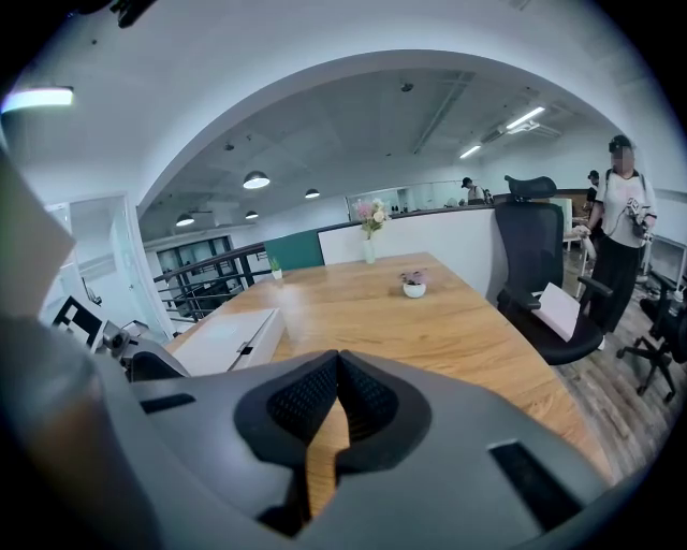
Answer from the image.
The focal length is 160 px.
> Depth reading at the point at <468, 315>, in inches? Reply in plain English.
The point at <468, 315> sits about 12.1 inches away.
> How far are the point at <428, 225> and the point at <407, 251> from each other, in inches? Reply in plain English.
Roughly 7.4 inches.
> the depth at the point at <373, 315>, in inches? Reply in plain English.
That's 15.8 inches.
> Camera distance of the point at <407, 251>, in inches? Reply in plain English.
The camera is 34.0 inches from the point at <407, 251>.
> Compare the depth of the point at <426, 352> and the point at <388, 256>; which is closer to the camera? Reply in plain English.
The point at <426, 352> is closer to the camera.
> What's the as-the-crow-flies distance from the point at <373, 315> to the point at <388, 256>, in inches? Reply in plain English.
I get 21.9 inches.
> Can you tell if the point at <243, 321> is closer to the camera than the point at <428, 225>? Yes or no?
Yes
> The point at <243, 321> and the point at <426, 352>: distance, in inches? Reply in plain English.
That's roughly 15.8 inches.
